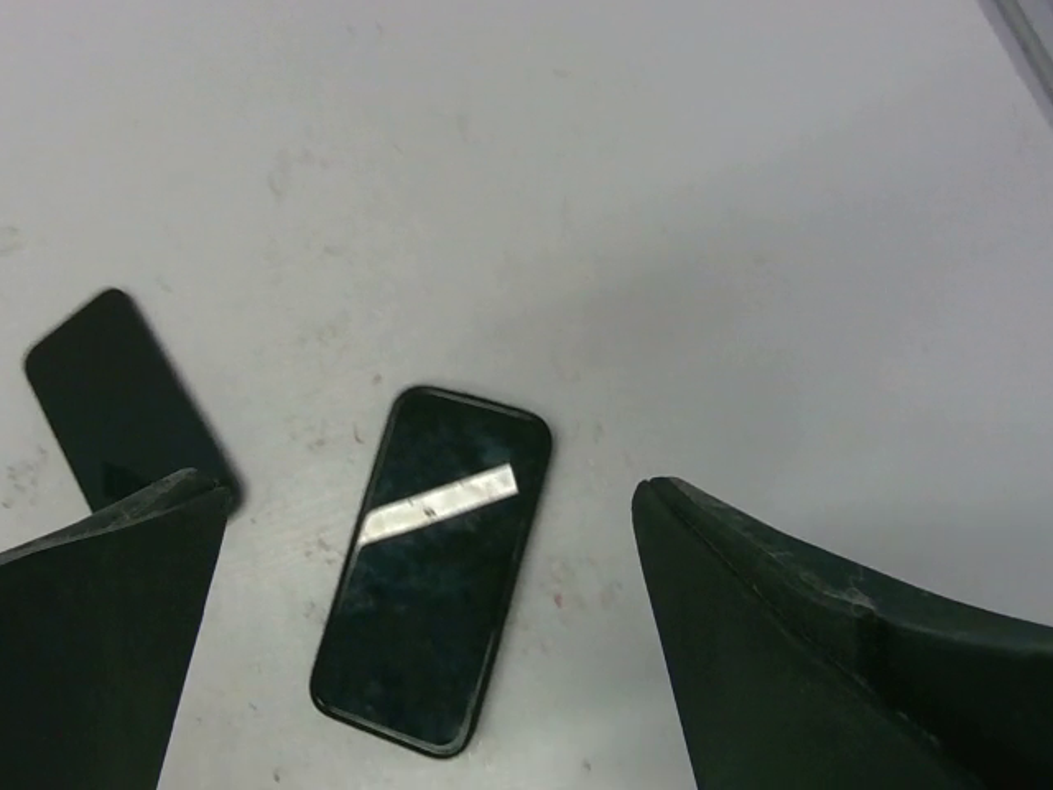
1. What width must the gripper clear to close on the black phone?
About 7.4cm
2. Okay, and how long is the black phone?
About 15.0cm
